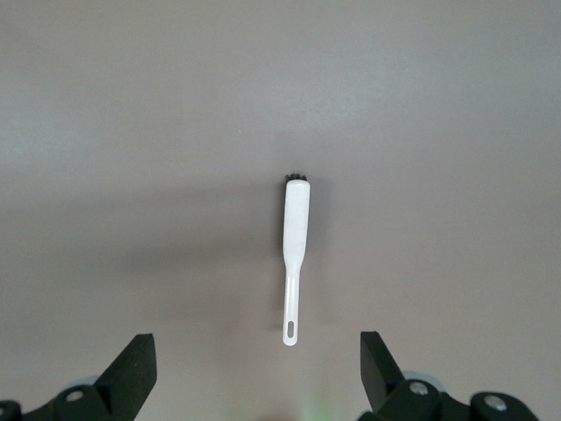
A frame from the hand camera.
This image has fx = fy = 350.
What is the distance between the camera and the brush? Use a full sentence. The camera is separated from the brush by 59.0 centimeters.
